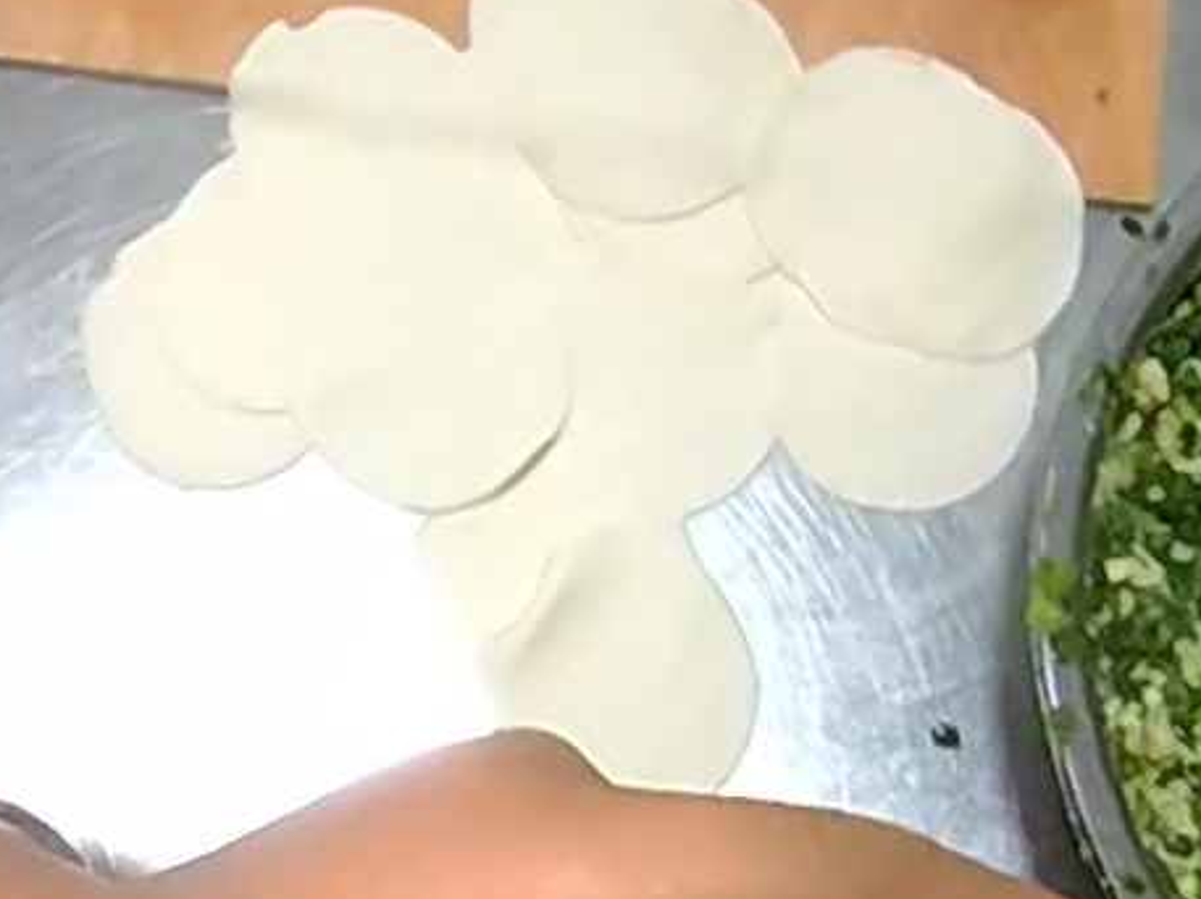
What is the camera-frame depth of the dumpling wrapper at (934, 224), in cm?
43.9
